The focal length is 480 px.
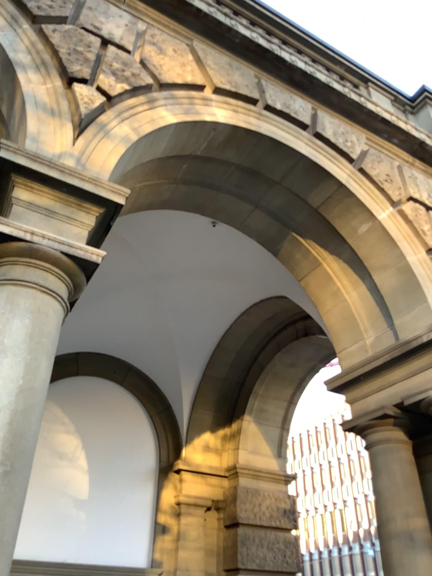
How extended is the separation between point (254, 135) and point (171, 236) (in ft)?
4.96

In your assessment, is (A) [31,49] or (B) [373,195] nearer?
(A) [31,49]

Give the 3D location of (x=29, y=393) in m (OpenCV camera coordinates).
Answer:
(-0.70, 0.42, 1.79)

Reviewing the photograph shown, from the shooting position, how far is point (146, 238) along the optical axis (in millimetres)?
4867

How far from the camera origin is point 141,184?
359cm

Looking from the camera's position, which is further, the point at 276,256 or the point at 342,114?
the point at 276,256

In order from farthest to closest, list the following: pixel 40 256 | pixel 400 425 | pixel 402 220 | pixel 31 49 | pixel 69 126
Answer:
1. pixel 402 220
2. pixel 400 425
3. pixel 31 49
4. pixel 69 126
5. pixel 40 256

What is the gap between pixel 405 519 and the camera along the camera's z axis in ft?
10.9

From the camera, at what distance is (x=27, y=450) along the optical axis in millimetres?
1700

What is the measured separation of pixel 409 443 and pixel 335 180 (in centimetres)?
212

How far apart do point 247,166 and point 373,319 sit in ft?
5.50

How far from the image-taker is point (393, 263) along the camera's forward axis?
12.6 ft

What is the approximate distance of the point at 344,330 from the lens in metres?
4.29

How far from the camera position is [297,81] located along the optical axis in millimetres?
4102

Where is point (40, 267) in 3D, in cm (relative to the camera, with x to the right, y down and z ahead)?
(-76, -6, 207)

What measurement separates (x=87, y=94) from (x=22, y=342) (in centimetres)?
159

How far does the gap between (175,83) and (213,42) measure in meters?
0.81

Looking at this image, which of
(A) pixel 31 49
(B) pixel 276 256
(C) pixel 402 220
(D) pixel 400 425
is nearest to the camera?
(A) pixel 31 49

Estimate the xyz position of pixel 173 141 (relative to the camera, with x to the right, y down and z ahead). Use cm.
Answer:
(-29, -99, 336)

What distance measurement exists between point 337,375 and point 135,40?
3107 mm

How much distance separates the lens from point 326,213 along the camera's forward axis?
13.5 feet

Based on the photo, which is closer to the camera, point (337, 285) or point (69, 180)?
point (69, 180)

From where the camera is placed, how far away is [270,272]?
4891mm
